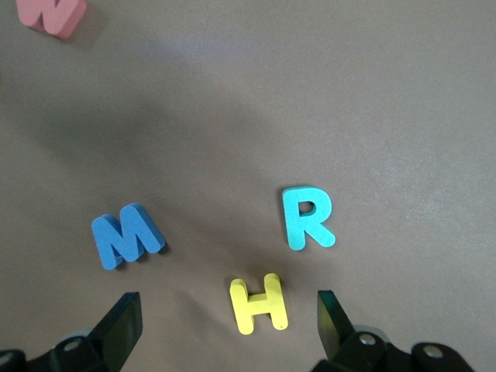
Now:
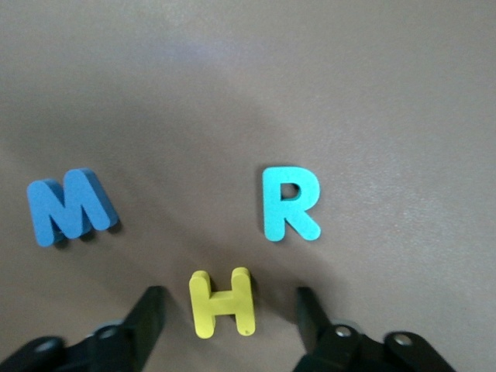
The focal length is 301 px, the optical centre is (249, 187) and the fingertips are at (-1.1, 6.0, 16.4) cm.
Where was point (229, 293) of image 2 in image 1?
[263, 295]
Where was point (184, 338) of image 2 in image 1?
[229, 335]
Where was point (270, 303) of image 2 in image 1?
[298, 301]
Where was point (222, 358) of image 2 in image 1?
[262, 350]
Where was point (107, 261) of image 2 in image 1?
[160, 277]
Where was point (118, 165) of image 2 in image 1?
[161, 198]
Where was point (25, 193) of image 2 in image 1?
[90, 228]
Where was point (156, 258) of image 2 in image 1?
[200, 271]
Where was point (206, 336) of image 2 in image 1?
[247, 333]
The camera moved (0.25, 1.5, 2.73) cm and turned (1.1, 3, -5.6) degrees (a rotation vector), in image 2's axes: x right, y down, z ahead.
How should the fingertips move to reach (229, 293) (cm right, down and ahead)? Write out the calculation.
Same point in image 1: (263, 295)
Lens distortion: small
With the camera's turn undone = (263, 295) rotated by (-1.1, -3, 5.6) degrees = (236, 302)
Disparity in y = 302 - 293 = 9 px, too small to triangulate
Depth ~ 14.5 cm
Right of the camera = (x - centre x) * depth / focal length = (229 - 249) * 14.5 / 301 = -1.0 cm
Down from the camera = (y - centre y) * depth / focal length = (293 - 187) * 14.5 / 301 = 5.1 cm
From the fingertips = (right, down, depth) - fingertips = (-1.0, 5.1, 14.5) - (-1.1, 6.0, 16.4) = (0.1, -0.9, -1.9) cm
Between the fingers? maybe
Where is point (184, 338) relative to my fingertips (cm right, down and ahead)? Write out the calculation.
Same point in image 1: (229, 335)
Lens distortion: small
With the camera's turn undone = (229, 335) rotated by (-1.1, -3, 5.6) degrees = (198, 340)
Disparity in x = 198 - 184 = 14 px
Pixels from centre = 198 - 249 = -51 px
Depth = (focal length * move right - pixels from centre * move ahead) / disparity = (301 * 0.25 - (-51) * 2.73) / 14 = (75.25 - (-139.23)) / 14 = 214.48 / 14 = 15.3 cm
Right of the camera ~ -3.4 cm
Down from the camera ~ 7.8 cm
From the fingertips = (right, down, depth) - fingertips = (-3.4, 7.8, 15.3) - (-1.1, 6.0, 16.4) = (-2.3, 1.8, -1.1) cm
Between the fingers? maybe
